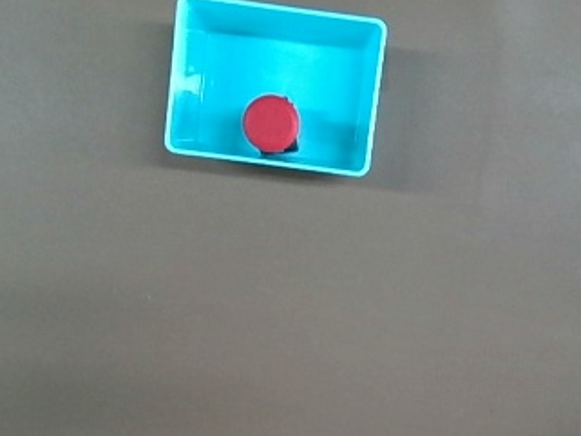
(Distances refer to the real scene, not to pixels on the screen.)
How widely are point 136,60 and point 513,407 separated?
41.5 centimetres

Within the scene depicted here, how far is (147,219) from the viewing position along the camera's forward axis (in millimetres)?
575

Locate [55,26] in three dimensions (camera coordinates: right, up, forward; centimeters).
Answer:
(-18.0, 14.6, 57.2)

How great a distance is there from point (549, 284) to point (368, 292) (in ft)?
0.492

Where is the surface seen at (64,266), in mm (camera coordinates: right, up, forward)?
(-181, -41, 579)

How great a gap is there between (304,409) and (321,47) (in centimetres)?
29.2

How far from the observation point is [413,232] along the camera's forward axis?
565 millimetres

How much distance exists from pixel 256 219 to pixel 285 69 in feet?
0.393

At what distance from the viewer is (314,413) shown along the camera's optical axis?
575 millimetres

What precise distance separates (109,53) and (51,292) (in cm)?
19.5

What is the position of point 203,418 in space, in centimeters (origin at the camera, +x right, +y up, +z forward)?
(-7.2, -16.8, 57.9)

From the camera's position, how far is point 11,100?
1.889 ft

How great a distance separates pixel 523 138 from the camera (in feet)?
1.831

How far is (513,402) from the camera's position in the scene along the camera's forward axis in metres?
0.566

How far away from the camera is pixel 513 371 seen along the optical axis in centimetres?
56.5

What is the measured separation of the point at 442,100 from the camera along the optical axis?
0.560m

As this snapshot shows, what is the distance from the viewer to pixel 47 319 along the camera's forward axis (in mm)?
581

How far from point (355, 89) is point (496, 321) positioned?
220mm
